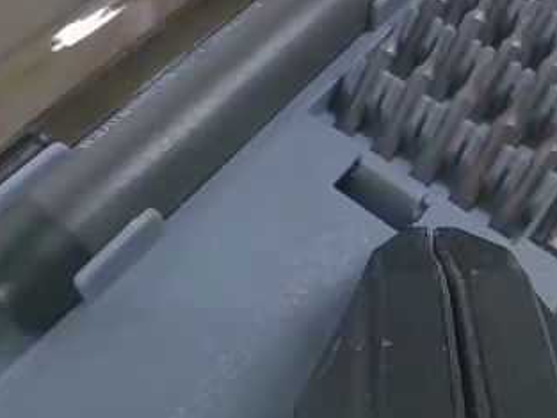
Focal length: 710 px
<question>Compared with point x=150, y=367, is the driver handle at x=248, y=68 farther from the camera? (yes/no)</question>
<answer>Yes.</answer>
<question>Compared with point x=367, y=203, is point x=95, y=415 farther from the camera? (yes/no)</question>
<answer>No.</answer>
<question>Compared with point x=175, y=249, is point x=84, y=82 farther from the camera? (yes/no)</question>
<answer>Yes.</answer>
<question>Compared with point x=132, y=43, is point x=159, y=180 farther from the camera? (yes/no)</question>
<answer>No.</answer>
